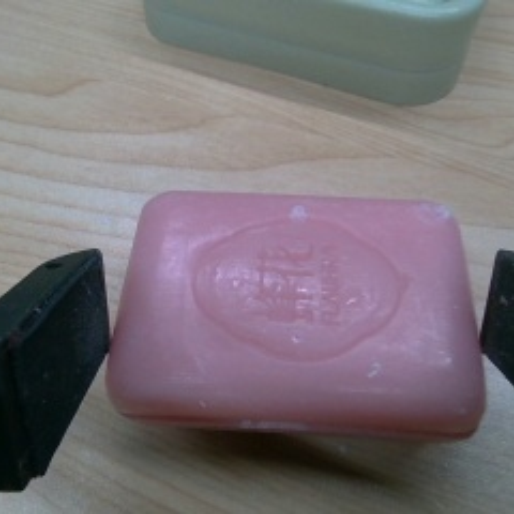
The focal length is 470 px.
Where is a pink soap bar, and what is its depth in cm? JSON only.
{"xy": [296, 328], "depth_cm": 8.7}
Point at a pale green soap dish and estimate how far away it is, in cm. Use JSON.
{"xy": [382, 48], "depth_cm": 14.8}
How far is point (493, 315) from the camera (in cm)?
8.9
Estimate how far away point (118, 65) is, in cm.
17.3
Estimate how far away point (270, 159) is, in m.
0.151
